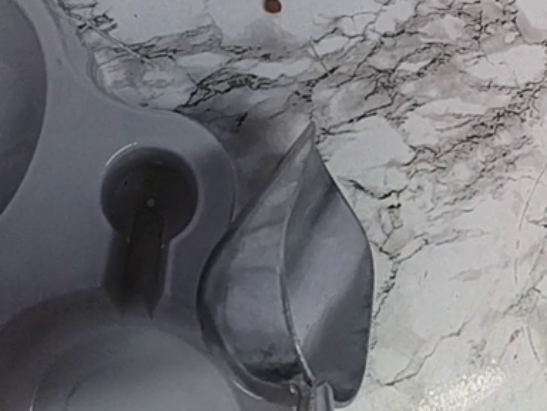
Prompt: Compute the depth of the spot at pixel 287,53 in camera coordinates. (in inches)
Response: 9.2in

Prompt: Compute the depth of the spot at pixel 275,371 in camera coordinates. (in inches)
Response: 4.5in

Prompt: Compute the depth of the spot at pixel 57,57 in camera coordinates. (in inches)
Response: 8.2in

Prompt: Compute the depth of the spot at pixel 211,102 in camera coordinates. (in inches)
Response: 8.7in

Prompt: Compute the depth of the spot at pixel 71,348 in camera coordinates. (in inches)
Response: 7.3in

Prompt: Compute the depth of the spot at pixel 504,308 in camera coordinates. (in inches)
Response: 9.2in

